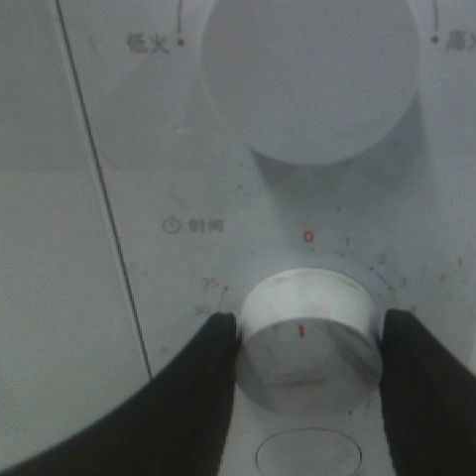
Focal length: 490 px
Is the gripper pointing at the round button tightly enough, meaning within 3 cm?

No

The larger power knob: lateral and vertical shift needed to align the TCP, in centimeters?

Right 0.1 cm; up 6.5 cm

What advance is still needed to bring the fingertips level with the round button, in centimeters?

2.8 cm

